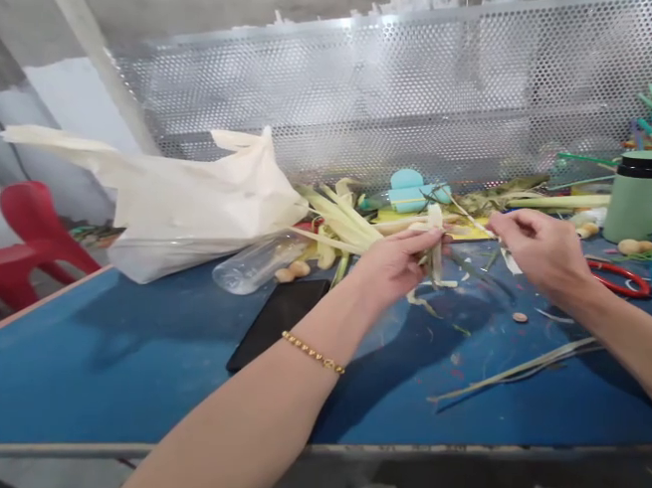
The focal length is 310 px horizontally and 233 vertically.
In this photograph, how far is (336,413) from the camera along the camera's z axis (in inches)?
11.16

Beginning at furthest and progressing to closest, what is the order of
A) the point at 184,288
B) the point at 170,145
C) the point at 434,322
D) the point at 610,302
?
1. the point at 170,145
2. the point at 184,288
3. the point at 434,322
4. the point at 610,302

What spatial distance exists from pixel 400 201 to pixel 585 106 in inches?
18.98

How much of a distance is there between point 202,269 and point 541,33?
0.915 m

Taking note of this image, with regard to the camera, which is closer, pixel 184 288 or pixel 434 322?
pixel 434 322

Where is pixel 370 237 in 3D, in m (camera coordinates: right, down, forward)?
(0.072, -0.015, 0.493)

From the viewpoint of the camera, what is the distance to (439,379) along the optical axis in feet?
0.930

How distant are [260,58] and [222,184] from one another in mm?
462

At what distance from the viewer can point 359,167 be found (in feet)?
2.818

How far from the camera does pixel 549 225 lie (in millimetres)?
246

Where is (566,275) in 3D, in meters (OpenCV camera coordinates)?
(0.193, 0.036, 0.220)

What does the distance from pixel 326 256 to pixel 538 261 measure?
334 mm

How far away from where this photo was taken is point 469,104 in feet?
2.058

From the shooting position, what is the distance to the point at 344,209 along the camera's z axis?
52.3 cm

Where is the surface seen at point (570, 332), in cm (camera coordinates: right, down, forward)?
(25.3, 12.4, 29.2)

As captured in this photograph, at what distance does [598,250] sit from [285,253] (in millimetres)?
514

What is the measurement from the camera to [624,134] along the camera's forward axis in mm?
504

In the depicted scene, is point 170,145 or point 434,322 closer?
point 434,322

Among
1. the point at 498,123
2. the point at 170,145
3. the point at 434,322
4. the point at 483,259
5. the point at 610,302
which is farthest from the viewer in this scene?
the point at 170,145

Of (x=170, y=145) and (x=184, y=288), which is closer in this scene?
(x=184, y=288)

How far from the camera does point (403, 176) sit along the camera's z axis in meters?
0.690

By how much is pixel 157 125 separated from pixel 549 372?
915 millimetres

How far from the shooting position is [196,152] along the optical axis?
2.591 ft
